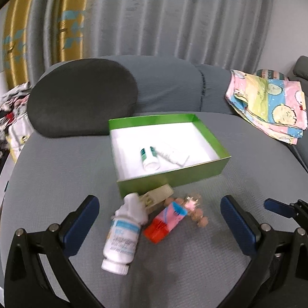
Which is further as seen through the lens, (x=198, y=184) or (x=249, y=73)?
(x=249, y=73)

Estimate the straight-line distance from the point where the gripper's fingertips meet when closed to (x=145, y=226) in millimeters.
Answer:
157

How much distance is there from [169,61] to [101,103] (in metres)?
0.397

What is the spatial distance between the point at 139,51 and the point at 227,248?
1.037 meters

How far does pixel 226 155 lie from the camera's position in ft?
1.054

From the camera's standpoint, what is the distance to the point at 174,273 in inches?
7.26

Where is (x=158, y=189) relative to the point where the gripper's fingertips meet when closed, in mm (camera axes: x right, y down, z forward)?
(1, 31, 137)

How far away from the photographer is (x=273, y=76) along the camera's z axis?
67.7cm

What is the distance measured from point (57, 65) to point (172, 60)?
1.770 feet

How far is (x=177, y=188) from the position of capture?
31.8 cm

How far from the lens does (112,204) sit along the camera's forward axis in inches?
10.79

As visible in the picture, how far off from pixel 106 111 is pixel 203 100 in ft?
1.508

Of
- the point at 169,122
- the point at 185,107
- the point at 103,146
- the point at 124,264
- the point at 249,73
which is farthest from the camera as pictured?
the point at 249,73

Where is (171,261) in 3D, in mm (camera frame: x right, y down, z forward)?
(27, 187, 202)

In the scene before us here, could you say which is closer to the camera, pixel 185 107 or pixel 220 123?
pixel 220 123

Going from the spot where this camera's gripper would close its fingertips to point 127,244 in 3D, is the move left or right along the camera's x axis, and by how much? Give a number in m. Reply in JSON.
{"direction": "left", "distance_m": 0.049}

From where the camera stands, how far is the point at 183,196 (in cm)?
30.4

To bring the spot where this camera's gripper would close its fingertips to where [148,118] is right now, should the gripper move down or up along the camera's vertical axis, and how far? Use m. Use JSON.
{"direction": "up", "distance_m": 0.135}

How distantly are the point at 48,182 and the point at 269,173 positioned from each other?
0.658 m

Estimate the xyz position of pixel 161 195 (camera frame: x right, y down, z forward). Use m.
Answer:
(0.013, 0.077, 0.262)

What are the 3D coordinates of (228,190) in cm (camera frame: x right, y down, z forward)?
(18.8, 9.1, 32.4)

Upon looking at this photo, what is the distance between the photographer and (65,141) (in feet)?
1.262

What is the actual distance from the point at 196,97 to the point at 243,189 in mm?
461

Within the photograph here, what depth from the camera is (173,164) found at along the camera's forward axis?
34.3 centimetres

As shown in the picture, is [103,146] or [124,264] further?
[103,146]

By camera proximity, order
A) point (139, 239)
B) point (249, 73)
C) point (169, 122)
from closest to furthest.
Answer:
point (139, 239) → point (169, 122) → point (249, 73)

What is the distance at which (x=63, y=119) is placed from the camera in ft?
1.175
